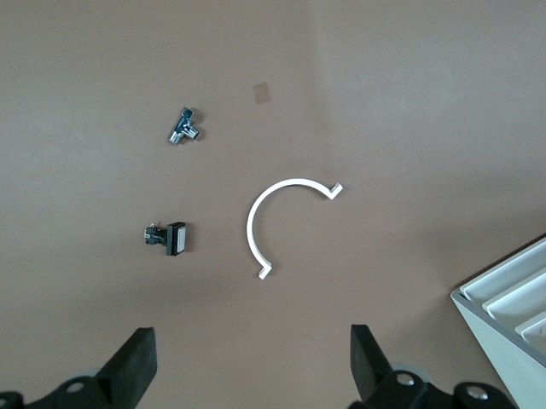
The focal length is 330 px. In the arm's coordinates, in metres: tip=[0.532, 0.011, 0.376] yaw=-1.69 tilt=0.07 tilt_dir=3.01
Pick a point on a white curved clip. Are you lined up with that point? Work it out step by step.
White curved clip: pixel (261, 204)
Spot straight below the gripper: (269, 210)
Offset right in the picture ≈ -0.013 m
Offset up in the picture ≈ 0.011 m
Picture right, in the arm's axes = (cos(yaw), sin(yaw)) = (cos(-1.69), sin(-1.69)) = (-0.119, -0.993)
Picture up, in the arm's axes = (-sin(yaw), cos(yaw)) = (0.993, -0.119)
Move = offset right × picture right + offset up × picture up = -0.013 × (-0.119, -0.993) + 0.011 × (0.993, -0.119) = (0.012, 0.012) m
Goal = tip + move = (0.532, 0.011) + (0.012, 0.012) = (0.544, 0.023) m
Length of the move = √(0.012² + 0.012²) = 0.017 m
Lined up (within 0.02 m)? 0.017 < 0.02, so yes
